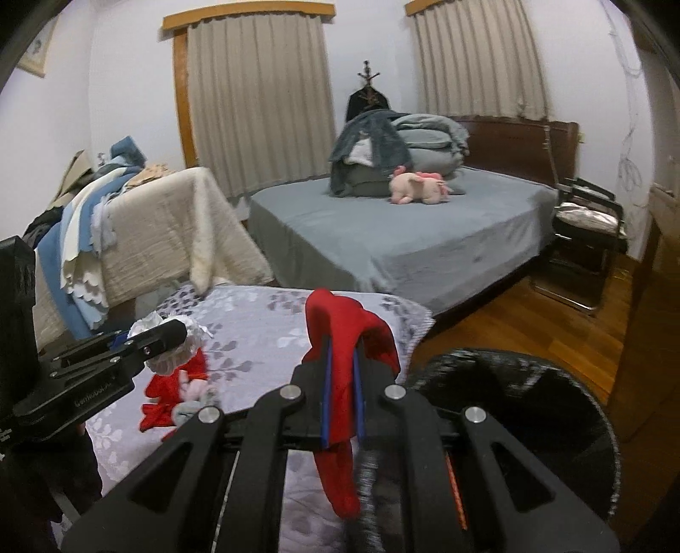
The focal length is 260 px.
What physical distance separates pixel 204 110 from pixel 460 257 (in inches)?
96.68

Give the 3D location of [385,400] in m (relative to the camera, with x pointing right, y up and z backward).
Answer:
(0.014, -0.038, -0.074)

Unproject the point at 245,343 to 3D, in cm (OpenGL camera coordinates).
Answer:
(-16.6, -11.1, -41.9)

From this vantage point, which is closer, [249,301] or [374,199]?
[249,301]

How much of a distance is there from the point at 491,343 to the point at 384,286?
0.610 metres

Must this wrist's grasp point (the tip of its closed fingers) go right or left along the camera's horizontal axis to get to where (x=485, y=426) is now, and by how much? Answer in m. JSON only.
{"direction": "right", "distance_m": 0.041}

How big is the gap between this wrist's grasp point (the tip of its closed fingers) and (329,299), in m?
0.029

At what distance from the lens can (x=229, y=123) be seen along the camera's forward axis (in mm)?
1990

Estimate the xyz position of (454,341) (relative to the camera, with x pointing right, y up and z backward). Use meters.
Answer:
(0.475, -0.264, -1.009)

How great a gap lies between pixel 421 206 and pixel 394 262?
48.2 cm

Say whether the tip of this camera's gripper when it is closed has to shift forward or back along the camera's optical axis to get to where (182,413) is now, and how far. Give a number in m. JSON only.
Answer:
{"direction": "forward", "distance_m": 0.121}

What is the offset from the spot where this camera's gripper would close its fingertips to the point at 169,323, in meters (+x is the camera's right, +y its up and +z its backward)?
(-0.123, 0.005, -0.025)

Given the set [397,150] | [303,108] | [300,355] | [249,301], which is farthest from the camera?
[303,108]

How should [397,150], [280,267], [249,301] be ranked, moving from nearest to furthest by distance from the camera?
[249,301], [397,150], [280,267]

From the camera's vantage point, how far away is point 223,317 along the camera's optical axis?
0.490 meters

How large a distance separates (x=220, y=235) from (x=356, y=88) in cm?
275.5

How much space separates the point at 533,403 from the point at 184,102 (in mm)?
2927

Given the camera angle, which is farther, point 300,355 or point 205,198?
point 205,198

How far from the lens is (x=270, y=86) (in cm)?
199.1

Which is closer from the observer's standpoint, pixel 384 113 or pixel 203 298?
pixel 203 298

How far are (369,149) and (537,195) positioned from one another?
3.654 feet

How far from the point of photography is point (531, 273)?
1.316m

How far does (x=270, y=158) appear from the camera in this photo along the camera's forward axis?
2350 millimetres

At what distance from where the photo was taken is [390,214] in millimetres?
1060

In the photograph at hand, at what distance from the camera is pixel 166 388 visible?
0.900 feet

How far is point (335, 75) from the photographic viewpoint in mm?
2245

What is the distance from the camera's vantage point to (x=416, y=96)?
2.444 meters
